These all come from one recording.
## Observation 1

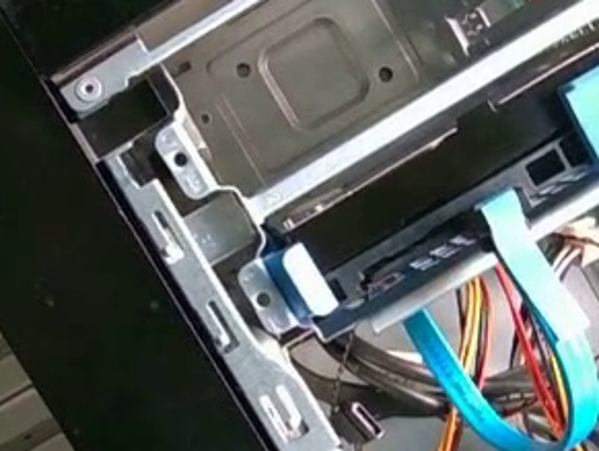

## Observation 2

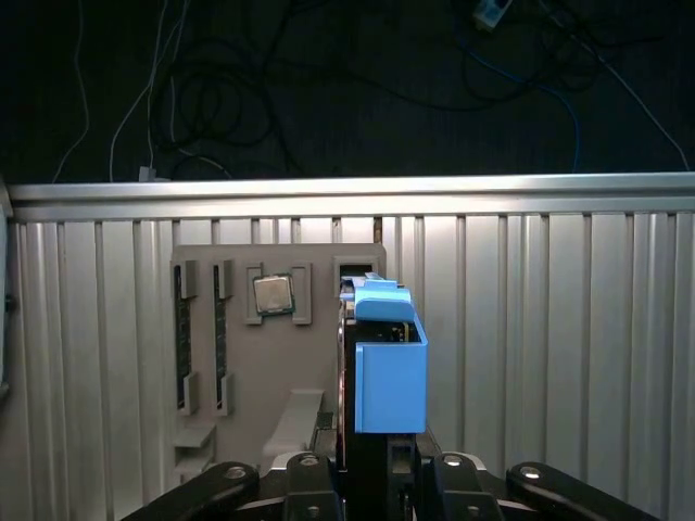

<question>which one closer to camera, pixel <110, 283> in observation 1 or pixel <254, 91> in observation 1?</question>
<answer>pixel <110, 283> in observation 1</answer>
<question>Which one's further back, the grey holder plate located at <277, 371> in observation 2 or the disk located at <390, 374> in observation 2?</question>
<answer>the grey holder plate</answer>
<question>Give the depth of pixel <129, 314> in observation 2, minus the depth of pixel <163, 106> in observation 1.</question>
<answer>266 mm</answer>
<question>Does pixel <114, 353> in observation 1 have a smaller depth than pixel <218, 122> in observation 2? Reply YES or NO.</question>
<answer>YES</answer>
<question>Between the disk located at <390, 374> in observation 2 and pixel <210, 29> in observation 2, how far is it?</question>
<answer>1425 mm</answer>
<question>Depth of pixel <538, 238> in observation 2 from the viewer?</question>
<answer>410 mm</answer>
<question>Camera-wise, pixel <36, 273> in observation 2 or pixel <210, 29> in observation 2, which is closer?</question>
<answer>pixel <36, 273> in observation 2</answer>
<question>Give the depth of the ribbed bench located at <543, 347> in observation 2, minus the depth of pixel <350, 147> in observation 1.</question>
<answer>231 mm</answer>
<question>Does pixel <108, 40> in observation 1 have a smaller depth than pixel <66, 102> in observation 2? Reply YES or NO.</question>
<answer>YES</answer>
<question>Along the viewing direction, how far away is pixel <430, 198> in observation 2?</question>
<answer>412 mm</answer>
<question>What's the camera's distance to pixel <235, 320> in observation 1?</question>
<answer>169 mm</answer>
